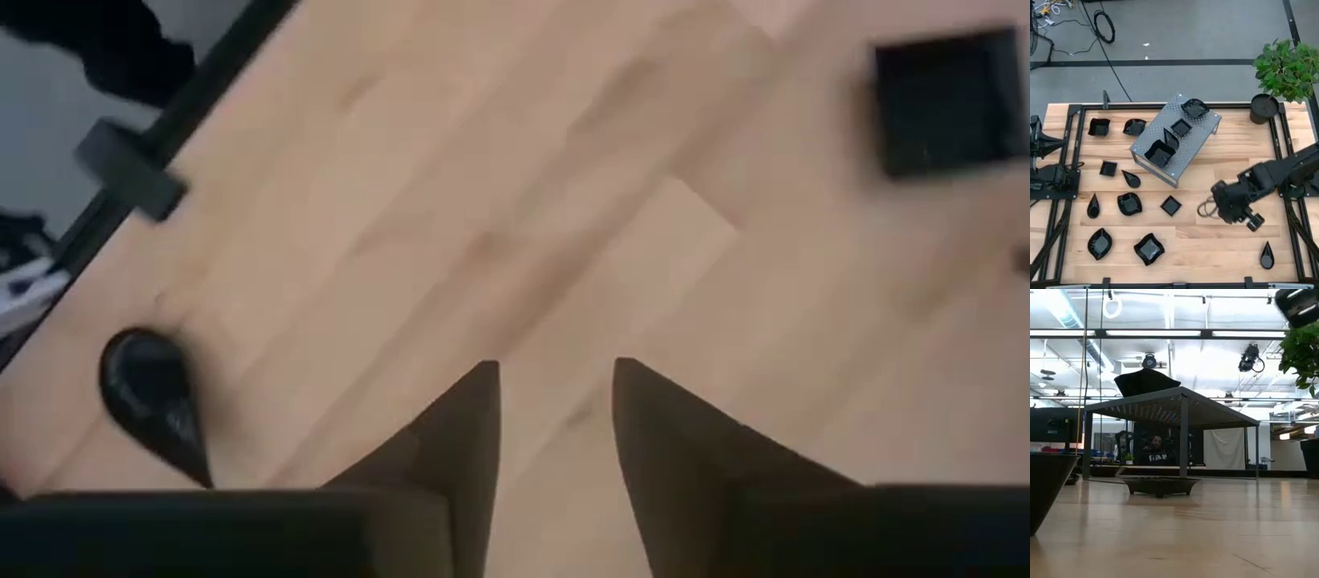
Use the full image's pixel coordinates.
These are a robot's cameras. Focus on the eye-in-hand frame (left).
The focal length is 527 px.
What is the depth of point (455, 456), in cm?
6.4
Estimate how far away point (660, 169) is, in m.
0.252
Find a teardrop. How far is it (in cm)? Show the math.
Location: (153, 393)
Opposite edges: (112, 417), (197, 403)
Span in the image = √((197 − 112)² + (417 − 403)²) = 86 px
Real span ≈ 4.2 cm
Depth = focal length × real span ÷ span in the image = 527 × 4.2 ÷ 86 = 25.7 cm
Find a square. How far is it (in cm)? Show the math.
Location: (945, 104)
Opposite edges: (939, 33), (957, 171)
Span in the image = √((957 − 939)² + (171 − 33)²) = 139 px
Real span ≈ 6.2 cm
Depth = focal length × real span ÷ span in the image = 527 × 6.2 ÷ 139 = 23.5 cm
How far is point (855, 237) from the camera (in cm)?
24.5
